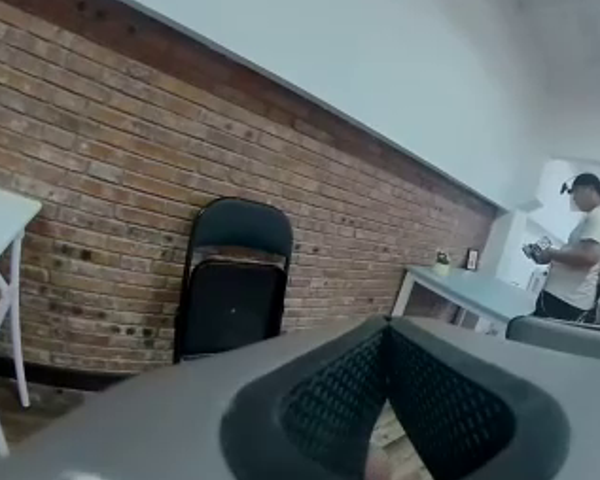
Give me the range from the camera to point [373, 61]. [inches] 41.8 inches.
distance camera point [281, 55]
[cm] 90.0 centimetres.
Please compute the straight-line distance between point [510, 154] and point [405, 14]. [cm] 165.7 centimetres.
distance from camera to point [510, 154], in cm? 194.0 centimetres.
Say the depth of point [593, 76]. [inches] 61.9 inches.
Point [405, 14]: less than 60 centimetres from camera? No.
